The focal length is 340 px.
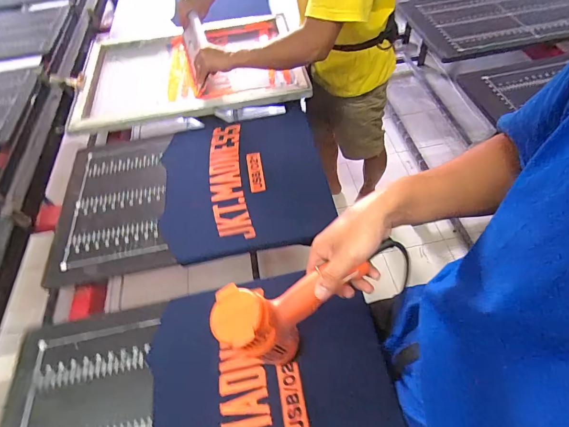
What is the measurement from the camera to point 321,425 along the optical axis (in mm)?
506

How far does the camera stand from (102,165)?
0.879 metres

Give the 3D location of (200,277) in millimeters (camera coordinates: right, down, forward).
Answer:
(-169, 129, 699)

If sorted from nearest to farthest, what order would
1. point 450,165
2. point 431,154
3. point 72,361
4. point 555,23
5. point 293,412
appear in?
point 450,165, point 293,412, point 72,361, point 555,23, point 431,154

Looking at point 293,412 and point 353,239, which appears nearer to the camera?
point 353,239

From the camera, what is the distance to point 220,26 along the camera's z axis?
1250 mm

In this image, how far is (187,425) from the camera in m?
0.516

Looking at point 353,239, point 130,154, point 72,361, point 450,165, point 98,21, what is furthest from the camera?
point 98,21

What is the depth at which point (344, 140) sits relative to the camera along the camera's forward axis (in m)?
1.304

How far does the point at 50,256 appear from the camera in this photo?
72.2cm

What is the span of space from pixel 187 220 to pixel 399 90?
85.95 inches

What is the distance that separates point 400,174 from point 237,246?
1.721m

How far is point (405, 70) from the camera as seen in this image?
2525 mm

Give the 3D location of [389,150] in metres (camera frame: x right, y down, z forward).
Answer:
(0.667, -0.401, 2.124)

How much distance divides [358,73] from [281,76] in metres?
0.270

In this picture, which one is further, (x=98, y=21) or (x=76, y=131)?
(x=98, y=21)

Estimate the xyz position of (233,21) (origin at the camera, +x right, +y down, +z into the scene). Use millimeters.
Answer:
(-186, -702, 1259)

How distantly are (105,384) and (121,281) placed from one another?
0.192 metres

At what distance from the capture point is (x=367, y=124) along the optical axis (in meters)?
1.236

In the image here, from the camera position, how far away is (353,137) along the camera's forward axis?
1289 mm

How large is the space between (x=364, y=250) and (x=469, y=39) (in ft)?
3.504

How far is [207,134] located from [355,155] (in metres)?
0.675

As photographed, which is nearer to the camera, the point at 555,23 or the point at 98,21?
the point at 555,23
